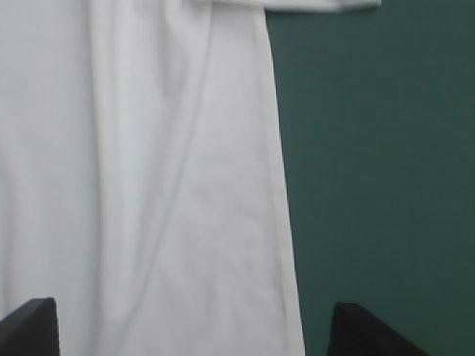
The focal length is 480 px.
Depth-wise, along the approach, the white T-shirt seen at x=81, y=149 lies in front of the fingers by 8.1 inches.
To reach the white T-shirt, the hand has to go left.
